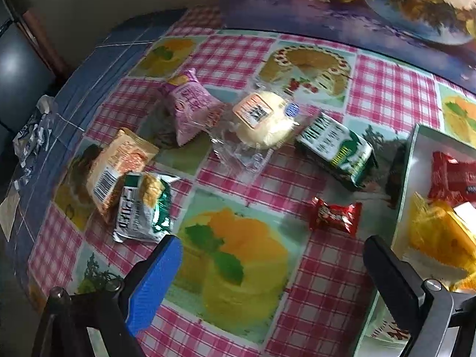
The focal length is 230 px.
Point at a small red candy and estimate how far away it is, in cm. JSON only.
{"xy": [341, 217], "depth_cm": 17.7}
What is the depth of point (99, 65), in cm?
37.6
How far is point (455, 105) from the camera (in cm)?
23.0
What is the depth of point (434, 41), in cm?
22.0
